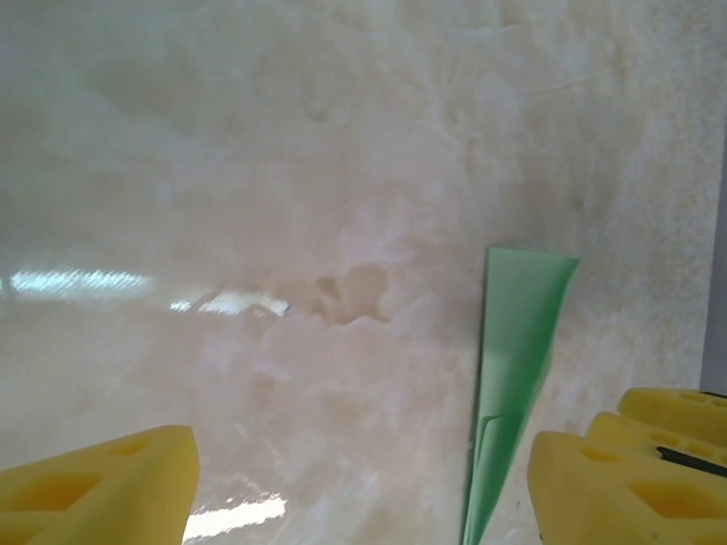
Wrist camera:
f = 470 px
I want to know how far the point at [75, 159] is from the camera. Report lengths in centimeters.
Looks like 13.5 cm.

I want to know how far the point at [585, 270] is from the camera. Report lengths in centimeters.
Looks like 35.4 cm.

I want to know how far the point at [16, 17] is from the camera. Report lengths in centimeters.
Looks like 12.5 cm.

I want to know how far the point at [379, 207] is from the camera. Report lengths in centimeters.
Looks like 21.4 cm.

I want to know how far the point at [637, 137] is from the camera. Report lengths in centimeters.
Looks like 40.8 cm.

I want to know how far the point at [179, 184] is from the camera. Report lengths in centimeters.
Looks like 15.5 cm.

